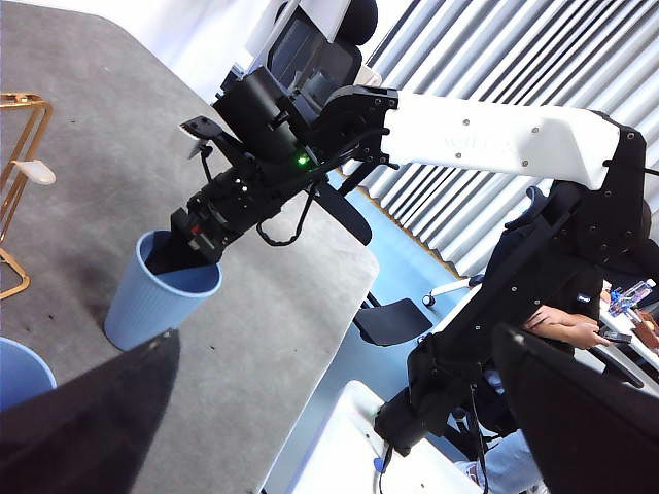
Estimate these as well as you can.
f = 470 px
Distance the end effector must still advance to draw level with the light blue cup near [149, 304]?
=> 271 mm along the approach axis.
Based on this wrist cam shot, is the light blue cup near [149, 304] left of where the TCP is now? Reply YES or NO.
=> YES
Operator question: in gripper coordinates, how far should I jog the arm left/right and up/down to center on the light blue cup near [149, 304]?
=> It's 169 mm to the left and 123 mm down in the gripper's frame.
